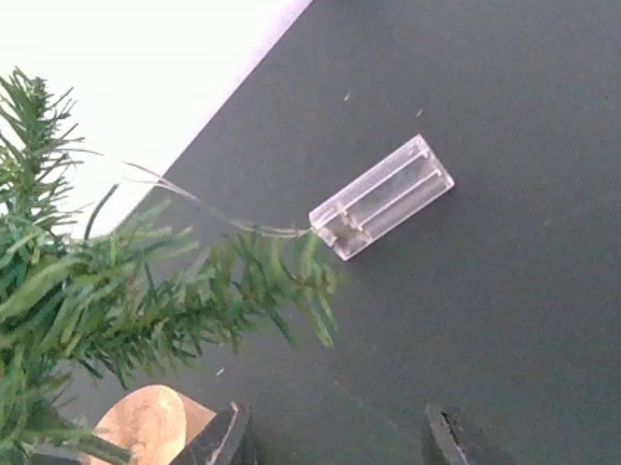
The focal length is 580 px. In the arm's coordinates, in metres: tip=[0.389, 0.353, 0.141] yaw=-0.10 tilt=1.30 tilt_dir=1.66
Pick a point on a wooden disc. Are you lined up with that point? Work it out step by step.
Wooden disc: at (144, 421)
Where the gripper would land if it went straight down: below the picture
Gap right in the picture: about -0.165 m
Gap up in the picture: about 0.088 m
Picture right, in the arm's axes = (cos(yaw), sin(yaw)) = (cos(-0.10), sin(-0.10)) = (0.995, -0.100)
Picture up, in the arm's axes = (-sin(yaw), cos(yaw)) = (0.100, 0.995)
Move = gap right * picture right + gap up * picture up = -0.165 * (0.995, -0.100) + 0.088 * (0.100, 0.995) = (-0.155, 0.104) m
Goal = tip + move = (0.389, 0.353) + (-0.155, 0.104) = (0.234, 0.457) m
Distance to move = sqrt((-0.155)^2 + 0.104^2) = 0.187 m
Lined up (within 0.02 m)? 0.187 >= 0.02, so no
